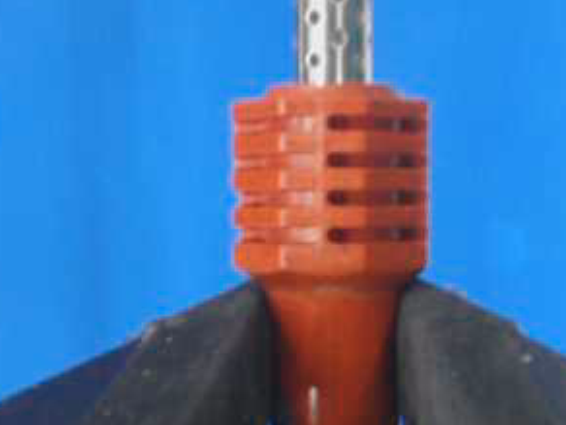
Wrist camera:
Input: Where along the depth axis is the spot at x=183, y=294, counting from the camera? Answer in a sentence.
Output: The spot at x=183, y=294 has a depth from the camera of 302 millimetres.
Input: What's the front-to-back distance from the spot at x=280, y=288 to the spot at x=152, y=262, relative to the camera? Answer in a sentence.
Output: The extra depth of the spot at x=152, y=262 over the spot at x=280, y=288 is 155 millimetres.
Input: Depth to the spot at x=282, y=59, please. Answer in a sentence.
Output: The picture puts the spot at x=282, y=59 at a depth of 296 millimetres.
